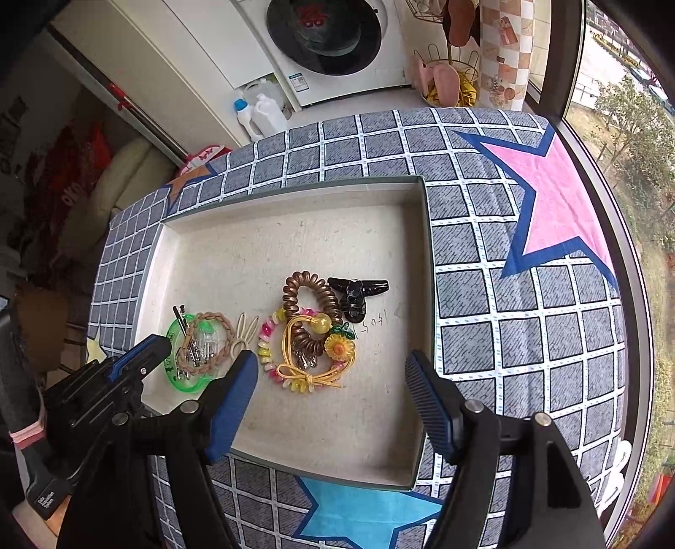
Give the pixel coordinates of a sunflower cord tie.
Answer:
[337, 346]

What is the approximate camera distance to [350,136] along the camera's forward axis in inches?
9.52

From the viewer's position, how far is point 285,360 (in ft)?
0.573

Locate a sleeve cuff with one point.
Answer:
[25,430]

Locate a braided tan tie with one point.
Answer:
(223, 325)

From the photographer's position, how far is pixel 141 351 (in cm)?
15.5

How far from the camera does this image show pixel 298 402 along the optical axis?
18.0 cm

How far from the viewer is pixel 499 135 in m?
0.192

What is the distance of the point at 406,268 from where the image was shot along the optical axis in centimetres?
18.5

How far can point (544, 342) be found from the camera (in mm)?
137

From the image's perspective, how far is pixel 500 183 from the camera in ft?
0.588

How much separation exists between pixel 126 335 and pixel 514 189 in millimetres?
487

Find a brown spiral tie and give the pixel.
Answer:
(312, 287)

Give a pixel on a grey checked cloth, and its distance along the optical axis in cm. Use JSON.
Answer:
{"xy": [484, 338], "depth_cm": 15.4}

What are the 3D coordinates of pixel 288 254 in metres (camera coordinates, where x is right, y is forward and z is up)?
(-0.036, 0.219, 0.029)

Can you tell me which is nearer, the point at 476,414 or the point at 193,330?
the point at 476,414

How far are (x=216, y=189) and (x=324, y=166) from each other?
143 millimetres

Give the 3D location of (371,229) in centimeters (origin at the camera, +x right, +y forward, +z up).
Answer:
(3.3, 20.3, 4.7)

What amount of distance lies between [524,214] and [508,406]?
0.152m

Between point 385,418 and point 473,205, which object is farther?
point 473,205

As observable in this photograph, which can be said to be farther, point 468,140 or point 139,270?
point 139,270

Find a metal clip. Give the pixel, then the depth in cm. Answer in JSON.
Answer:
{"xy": [181, 320], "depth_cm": 21.2}
